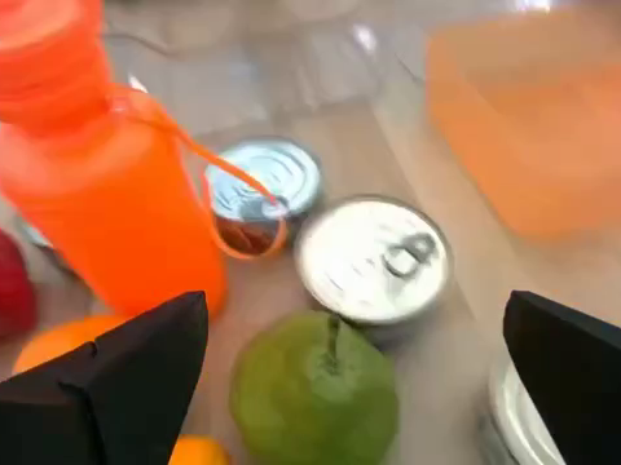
- Depth-wise, point (x=369, y=270) or the green pear at (x=315, y=386): which comes first?
- The green pear at (x=315, y=386).
- Of point (x=334, y=105) and the orange bottle at (x=92, y=168), which has the smaller depth?
- The orange bottle at (x=92, y=168).
- What's the spatial distance between the green pear at (x=315, y=386) and point (x=606, y=82) (centimetres)?
- ~40.3 cm.
